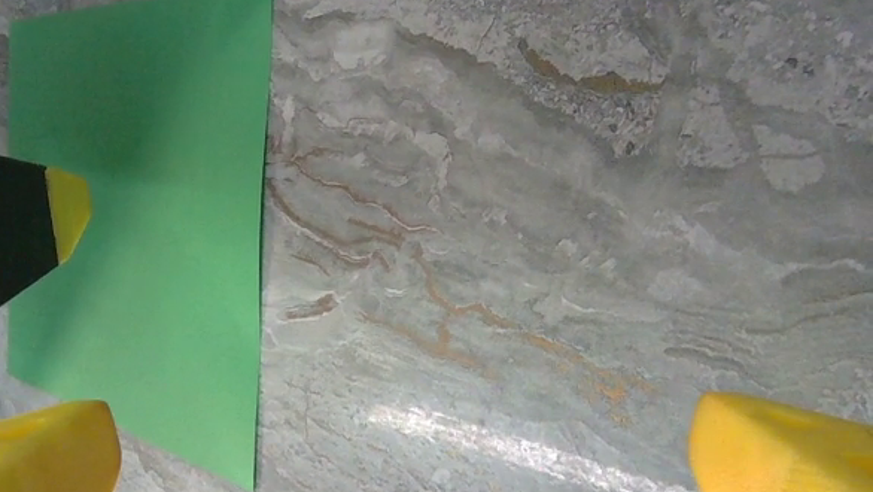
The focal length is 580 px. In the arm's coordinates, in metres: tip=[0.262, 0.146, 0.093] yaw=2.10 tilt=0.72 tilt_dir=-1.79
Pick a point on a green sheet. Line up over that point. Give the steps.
Green sheet: pixel (139, 96)
Spot straight below the gripper: (559, 335)
Offset right in the image: about -0.182 m
Offset up in the image: about 0.090 m
Image right, in the arm's axes = (cos(yaw), sin(yaw)) = (cos(2.10), sin(2.10)) = (-0.505, 0.863)
Image up, in the arm's axes = (-sin(yaw), cos(yaw)) = (-0.863, -0.505)
Move = offset right * image right + offset up * image up = -0.182 * (-0.505, 0.863) + 0.090 * (-0.863, -0.505) = (0.014, -0.203) m
Target = tip + move = (0.262, 0.146) + (0.014, -0.203) = (0.276, -0.057) m
Distance to move = sqrt(0.014^2 + (-0.203)^2) = 0.203 m
Lined up already (within 0.02 m)? 0.203 >= 0.02, so no
